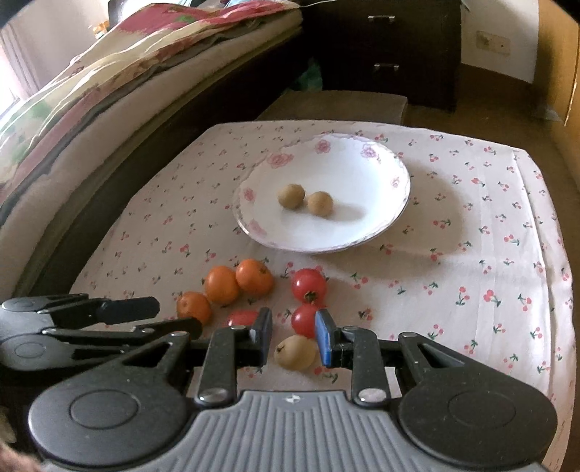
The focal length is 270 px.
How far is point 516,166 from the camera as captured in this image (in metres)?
0.25

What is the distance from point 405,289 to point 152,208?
13.66 inches

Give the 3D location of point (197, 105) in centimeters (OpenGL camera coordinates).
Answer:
(-19.5, 29.9, -46.9)

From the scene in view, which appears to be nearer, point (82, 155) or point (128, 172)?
point (82, 155)

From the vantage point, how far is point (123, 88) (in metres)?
0.34

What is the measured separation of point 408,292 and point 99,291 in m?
0.36

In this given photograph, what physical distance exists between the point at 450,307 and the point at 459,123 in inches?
35.01

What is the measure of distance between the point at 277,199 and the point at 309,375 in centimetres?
18.9

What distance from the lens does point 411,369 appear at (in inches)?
2.67

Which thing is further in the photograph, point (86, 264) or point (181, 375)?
point (86, 264)

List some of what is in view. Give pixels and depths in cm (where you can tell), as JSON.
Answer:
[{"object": "white flowered plate", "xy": [363, 236]}, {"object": "pale fruit", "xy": [295, 352], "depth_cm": 18.0}]

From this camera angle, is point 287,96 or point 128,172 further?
point 287,96

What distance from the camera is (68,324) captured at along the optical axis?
0.447 feet

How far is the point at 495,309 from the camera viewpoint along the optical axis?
178mm

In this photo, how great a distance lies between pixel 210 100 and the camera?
49.6 centimetres

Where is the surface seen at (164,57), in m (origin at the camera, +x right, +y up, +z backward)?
(-0.250, 0.380, -0.381)

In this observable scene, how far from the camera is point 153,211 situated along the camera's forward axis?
350mm

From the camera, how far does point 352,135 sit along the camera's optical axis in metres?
0.30
